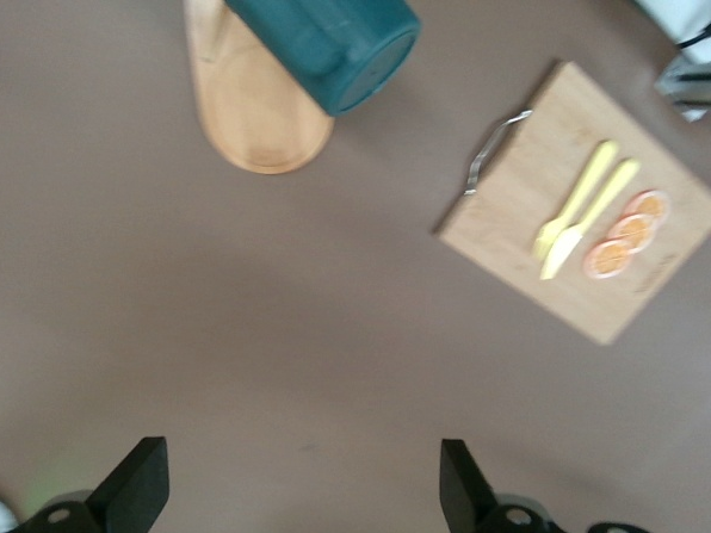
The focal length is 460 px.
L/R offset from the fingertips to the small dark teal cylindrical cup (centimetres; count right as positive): 1.0
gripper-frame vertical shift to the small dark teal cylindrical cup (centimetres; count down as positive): -20.9
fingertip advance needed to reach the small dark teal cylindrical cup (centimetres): 15.7
